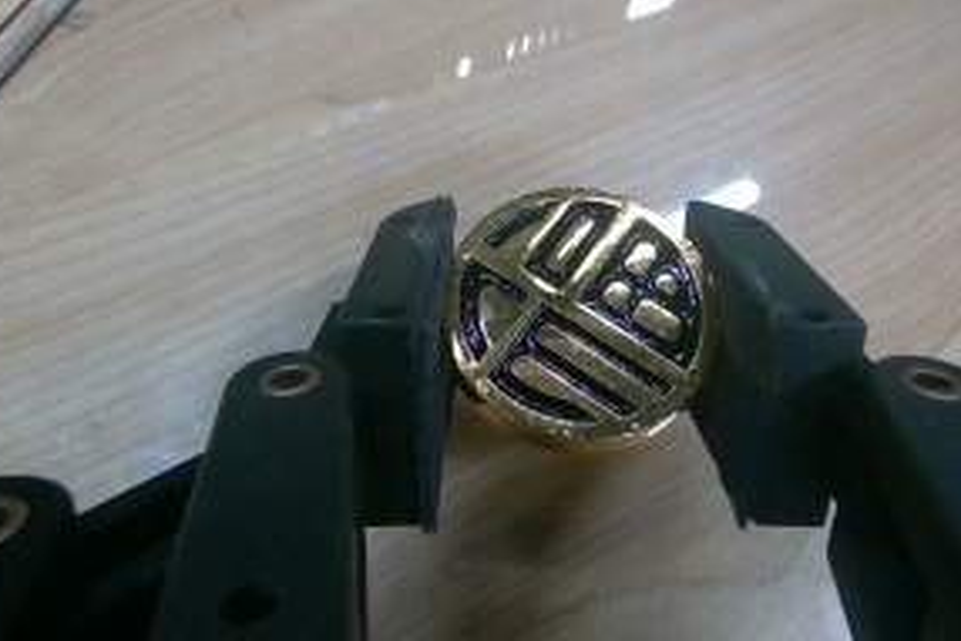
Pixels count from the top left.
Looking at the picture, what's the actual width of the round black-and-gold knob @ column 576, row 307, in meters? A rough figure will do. 0.03 m
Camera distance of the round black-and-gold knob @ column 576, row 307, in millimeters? 84 mm
